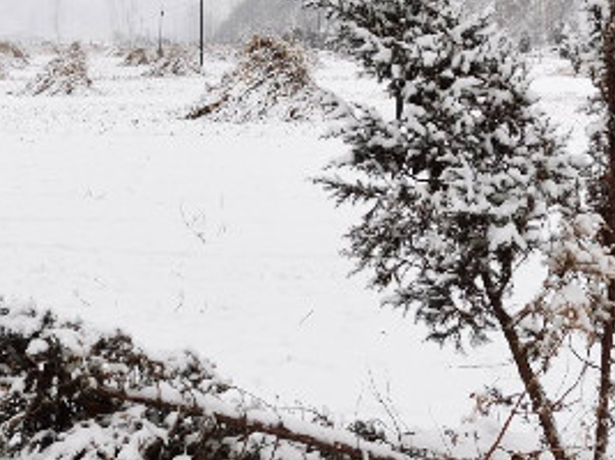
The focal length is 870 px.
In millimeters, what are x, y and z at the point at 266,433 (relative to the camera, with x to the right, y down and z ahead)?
(-175, 813, 3567)

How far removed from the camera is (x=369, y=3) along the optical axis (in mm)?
3378

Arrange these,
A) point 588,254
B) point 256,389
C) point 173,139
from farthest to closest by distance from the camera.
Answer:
1. point 173,139
2. point 256,389
3. point 588,254

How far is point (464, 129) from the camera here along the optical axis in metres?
3.36

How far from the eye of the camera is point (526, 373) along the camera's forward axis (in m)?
3.59

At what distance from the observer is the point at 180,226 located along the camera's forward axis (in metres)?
9.70

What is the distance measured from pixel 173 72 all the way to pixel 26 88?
10.7 meters

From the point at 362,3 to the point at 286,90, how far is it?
17.4 meters

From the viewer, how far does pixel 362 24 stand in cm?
348

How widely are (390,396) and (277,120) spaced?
13.8 m

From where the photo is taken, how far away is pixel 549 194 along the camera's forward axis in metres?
3.38

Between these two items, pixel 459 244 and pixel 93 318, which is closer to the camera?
pixel 459 244

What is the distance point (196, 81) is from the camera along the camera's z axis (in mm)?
35350

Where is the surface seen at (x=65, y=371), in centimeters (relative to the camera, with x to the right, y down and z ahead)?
(-89, 52, 315)

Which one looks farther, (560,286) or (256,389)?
(256,389)

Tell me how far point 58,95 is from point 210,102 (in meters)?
9.00

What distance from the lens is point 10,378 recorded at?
3224 millimetres

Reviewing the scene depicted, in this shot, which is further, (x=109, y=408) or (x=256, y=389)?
(x=256, y=389)

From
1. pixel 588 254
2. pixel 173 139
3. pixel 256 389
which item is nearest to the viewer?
pixel 588 254

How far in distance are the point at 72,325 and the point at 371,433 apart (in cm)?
144

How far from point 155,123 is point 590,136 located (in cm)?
1617

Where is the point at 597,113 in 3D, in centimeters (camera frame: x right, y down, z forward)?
(117, -48, 372)

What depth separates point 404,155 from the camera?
3.42m
